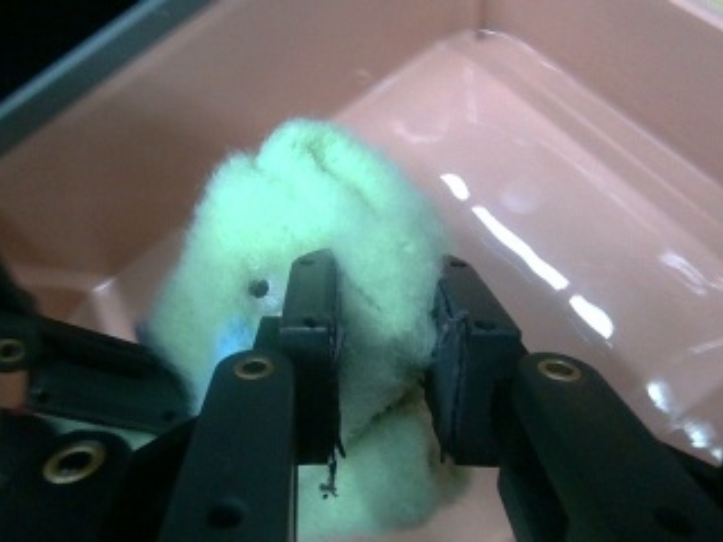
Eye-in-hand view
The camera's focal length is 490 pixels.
What's the distance to the spot at pixel (473, 303) from the camera position?
Options: 2.2 in | 3.2 in
=> 3.2 in
What's the distance to the spot at pixel (425, 355) from the camera position?
Options: 6.1 in | 3.4 in | 19.2 in | 10.8 in
=> 3.4 in
What's the distance to the spot at pixel (595, 62) from the camera position?
Options: 25.7 in | 7.5 in | 13.9 in
=> 7.5 in
What's the distance to the spot at pixel (412, 48) from the camera position?
Options: 24.0 in | 39.8 in | 14.5 in | 8.7 in
=> 8.7 in
What's the distance to the spot at pixel (111, 376) from the camera position?
Options: 7.3 in | 3.7 in | 14.2 in | 1.9 in
=> 3.7 in
What's the distance to the spot at pixel (536, 247) from the camera position?
Options: 14.9 in | 7.3 in
=> 7.3 in
